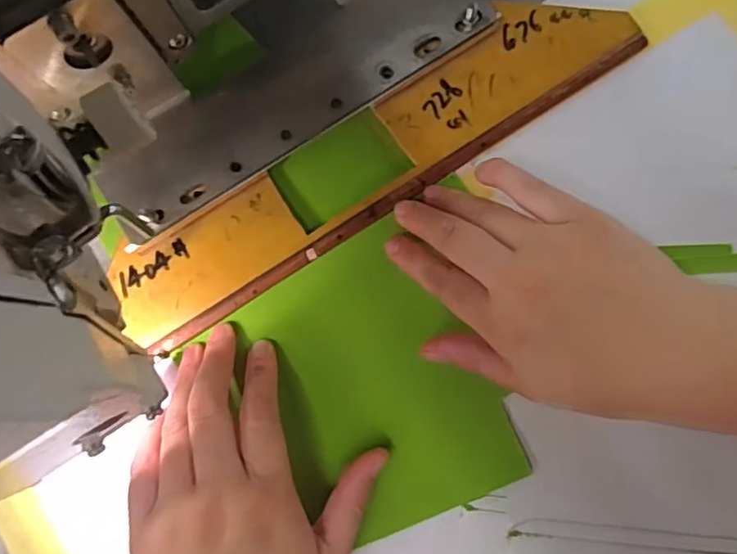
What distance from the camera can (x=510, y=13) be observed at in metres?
0.308

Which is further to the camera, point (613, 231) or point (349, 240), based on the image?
point (349, 240)

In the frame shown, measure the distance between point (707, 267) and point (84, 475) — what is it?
0.334 meters

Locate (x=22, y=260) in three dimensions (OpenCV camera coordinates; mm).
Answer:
(-81, -4, 138)

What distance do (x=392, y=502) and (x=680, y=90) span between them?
0.257m

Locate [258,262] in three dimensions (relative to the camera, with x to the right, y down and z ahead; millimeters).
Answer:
(-57, -8, 300)

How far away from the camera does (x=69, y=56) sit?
24.1cm

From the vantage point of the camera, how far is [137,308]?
29.9 centimetres

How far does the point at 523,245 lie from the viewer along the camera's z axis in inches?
9.45

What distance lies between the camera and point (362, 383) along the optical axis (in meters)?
0.293

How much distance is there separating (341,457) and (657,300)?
0.162 metres

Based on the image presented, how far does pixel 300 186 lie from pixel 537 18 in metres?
0.154

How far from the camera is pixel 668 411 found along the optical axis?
22.7cm

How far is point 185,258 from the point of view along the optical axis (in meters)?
0.301

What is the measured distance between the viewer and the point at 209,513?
0.244 meters

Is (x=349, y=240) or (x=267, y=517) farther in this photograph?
(x=349, y=240)

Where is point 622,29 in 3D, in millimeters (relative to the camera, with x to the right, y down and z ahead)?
(132, -129, 300)

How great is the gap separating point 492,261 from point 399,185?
0.256ft

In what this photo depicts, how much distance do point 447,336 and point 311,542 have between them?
10.9 centimetres

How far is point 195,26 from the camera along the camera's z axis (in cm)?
28.1
